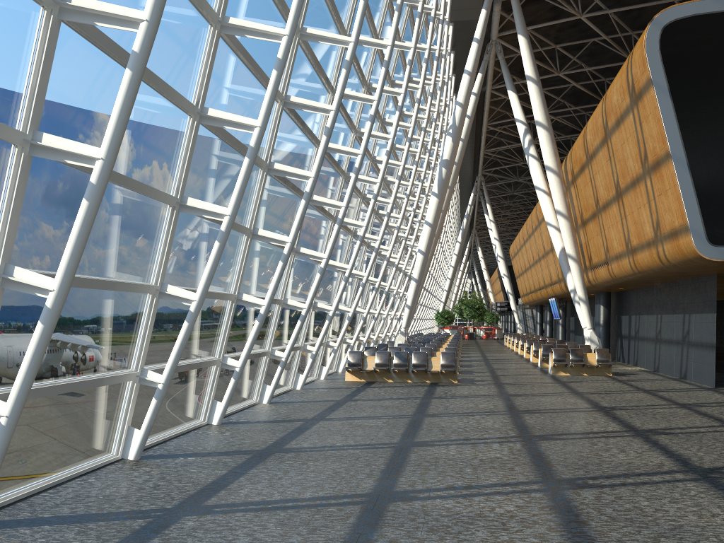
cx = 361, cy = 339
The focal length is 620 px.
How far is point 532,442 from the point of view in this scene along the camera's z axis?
9.09m

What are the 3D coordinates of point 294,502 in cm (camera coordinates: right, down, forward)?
(-66, 160, 610)

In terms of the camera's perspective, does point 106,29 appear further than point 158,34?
No

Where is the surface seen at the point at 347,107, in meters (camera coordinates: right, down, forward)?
(-0.34, -5.35, 14.43)

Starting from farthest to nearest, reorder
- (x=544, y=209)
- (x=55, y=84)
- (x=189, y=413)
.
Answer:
1. (x=544, y=209)
2. (x=189, y=413)
3. (x=55, y=84)

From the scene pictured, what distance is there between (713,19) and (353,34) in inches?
336

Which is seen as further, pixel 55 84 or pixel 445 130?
pixel 445 130

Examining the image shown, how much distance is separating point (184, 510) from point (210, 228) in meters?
4.52

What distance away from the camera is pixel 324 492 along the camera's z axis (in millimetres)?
6460

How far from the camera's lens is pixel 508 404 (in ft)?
43.6

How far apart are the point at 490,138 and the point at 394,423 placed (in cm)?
4593

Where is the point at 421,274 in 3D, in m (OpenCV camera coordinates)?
(2.37, -2.59, 25.04)

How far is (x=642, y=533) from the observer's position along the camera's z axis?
5.24 metres

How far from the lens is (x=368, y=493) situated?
21.0ft

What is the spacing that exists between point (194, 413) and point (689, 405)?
10.1 m

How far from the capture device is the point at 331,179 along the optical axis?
1473 cm

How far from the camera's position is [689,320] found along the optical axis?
60.8 ft

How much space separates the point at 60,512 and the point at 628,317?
24.1m

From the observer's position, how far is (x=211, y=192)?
8720mm

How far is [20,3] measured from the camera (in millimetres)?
4742

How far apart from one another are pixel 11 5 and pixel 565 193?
70.7 ft

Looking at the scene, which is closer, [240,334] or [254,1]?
[254,1]

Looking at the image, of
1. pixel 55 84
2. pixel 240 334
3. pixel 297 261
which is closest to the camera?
pixel 55 84
